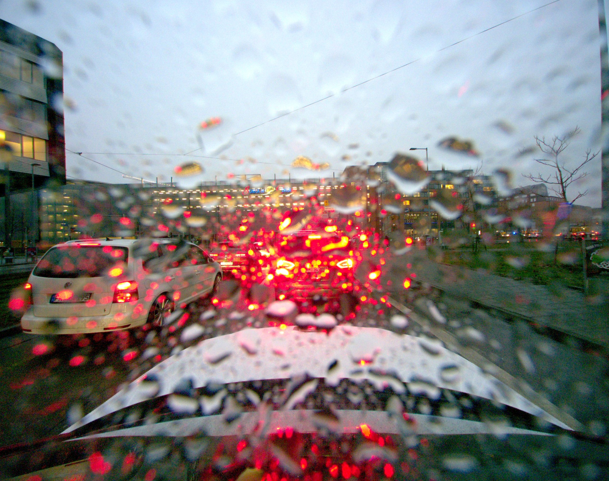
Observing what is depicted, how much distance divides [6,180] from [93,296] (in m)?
27.5

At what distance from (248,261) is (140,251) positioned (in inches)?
256

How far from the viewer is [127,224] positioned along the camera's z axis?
143 inches

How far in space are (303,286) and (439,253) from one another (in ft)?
49.3

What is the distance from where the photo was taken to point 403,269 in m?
10.3

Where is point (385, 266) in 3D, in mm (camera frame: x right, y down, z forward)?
(3877, 1370, 11552)

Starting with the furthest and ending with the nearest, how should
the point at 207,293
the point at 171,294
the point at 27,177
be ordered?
1. the point at 27,177
2. the point at 207,293
3. the point at 171,294

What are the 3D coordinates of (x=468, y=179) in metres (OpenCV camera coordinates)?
(10.35, -3.84, 14.74)

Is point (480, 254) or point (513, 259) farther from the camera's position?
point (480, 254)

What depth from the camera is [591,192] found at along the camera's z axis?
5074mm

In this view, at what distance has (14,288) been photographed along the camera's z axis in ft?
25.4

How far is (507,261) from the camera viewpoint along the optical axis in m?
11.0

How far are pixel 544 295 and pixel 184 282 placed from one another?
8.14m

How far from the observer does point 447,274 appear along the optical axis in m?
8.38

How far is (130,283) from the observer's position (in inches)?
138

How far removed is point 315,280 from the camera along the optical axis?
474 centimetres

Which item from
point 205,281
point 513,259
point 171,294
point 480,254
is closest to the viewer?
point 171,294

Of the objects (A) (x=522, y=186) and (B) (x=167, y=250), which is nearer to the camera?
(B) (x=167, y=250)

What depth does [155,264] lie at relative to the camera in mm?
3872

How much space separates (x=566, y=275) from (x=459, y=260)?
5.46 m

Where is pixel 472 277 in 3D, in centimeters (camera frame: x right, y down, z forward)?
(542, 126, 753)

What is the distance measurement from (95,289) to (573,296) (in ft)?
30.0

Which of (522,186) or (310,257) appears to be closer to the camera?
(310,257)
